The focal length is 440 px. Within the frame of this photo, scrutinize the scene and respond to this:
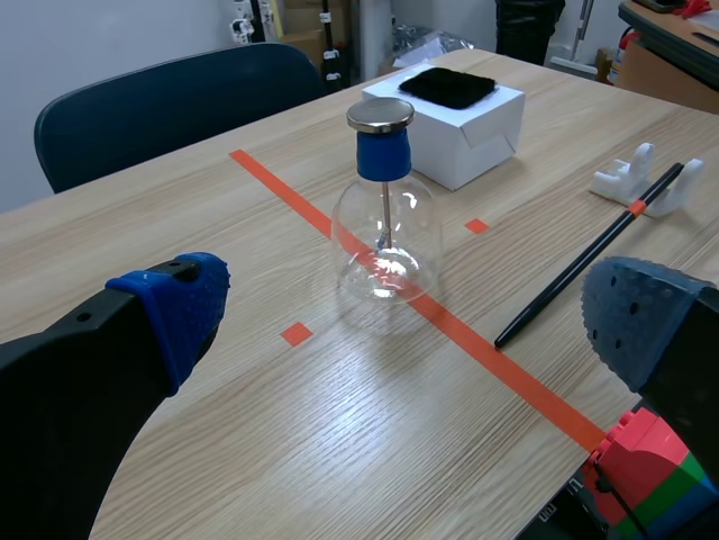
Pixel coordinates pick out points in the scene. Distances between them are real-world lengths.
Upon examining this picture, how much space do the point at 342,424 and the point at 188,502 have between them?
4.19 inches

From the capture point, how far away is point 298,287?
15.86 inches

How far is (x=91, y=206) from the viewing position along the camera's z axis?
518mm

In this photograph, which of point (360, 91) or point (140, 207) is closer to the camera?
point (140, 207)

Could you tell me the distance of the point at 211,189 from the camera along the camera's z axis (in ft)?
1.742

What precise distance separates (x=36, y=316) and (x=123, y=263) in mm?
86

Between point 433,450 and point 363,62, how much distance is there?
2.472 m

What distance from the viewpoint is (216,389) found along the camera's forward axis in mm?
329

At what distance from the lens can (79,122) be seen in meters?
0.587

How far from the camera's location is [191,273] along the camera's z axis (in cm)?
9.8

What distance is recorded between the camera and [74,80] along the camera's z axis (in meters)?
1.521

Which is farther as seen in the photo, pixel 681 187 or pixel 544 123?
pixel 544 123

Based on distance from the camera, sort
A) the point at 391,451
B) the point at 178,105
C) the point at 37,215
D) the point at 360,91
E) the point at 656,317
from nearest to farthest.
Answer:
the point at 656,317, the point at 391,451, the point at 37,215, the point at 178,105, the point at 360,91

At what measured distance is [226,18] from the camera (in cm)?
178.8

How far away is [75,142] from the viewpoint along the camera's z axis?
584 mm

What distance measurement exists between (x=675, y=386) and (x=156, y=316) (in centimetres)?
10.2

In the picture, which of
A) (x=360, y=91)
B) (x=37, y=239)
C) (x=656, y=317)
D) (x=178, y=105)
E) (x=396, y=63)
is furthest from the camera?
(x=396, y=63)

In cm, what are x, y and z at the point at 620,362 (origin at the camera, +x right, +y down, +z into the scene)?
(5.7, 1.9, 9.7)

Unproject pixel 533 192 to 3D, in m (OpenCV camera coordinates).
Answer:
(0.189, -0.095, 0.492)

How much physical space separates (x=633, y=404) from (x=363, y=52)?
244.3cm

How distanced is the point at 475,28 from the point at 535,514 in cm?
269.3

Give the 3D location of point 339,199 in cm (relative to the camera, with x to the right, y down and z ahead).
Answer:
(-1.9, -6.4, 36.0)

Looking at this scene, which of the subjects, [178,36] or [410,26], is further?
[410,26]
